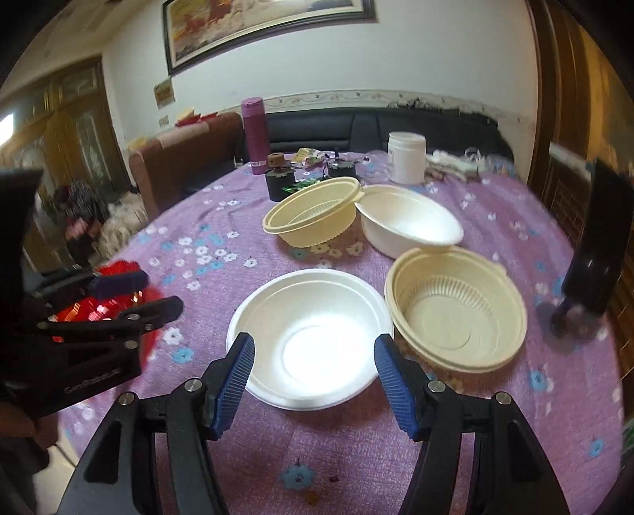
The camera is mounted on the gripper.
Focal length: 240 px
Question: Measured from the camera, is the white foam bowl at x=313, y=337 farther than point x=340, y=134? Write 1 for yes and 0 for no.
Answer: 0

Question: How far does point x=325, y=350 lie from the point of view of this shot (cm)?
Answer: 21 centimeters

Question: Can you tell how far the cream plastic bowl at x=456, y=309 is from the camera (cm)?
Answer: 23 centimeters

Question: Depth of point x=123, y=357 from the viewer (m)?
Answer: 0.09 meters

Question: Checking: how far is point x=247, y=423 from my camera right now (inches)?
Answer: 7 inches

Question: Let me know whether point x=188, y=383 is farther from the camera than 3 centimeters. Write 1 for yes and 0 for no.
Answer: 1

